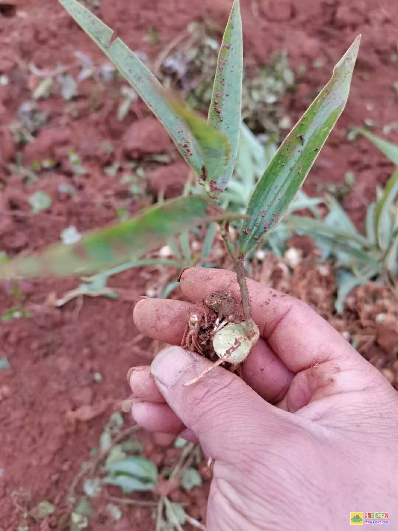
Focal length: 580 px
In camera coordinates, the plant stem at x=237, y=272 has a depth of 22.9 cm.
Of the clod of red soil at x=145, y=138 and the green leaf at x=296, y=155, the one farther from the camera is the clod of red soil.
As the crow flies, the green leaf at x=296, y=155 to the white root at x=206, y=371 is 9.7 cm.
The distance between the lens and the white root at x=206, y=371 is 24.5 cm.
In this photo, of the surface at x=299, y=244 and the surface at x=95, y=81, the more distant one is the surface at x=95, y=81.
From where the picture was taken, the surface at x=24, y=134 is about 49.4 cm away.
